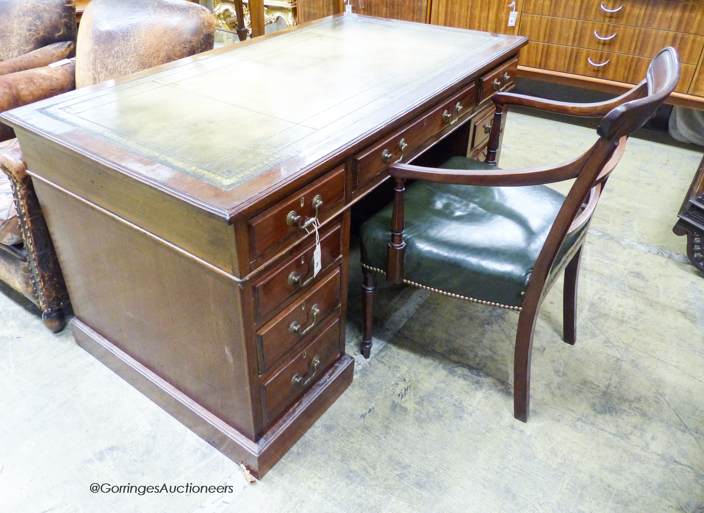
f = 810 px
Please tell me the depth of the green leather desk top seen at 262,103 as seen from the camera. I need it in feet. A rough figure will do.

7 ft

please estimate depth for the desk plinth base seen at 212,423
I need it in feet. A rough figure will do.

7 ft

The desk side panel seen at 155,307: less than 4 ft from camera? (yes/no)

no

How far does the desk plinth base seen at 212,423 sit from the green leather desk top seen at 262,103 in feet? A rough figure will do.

3 ft

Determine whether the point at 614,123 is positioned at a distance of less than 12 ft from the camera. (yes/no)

yes

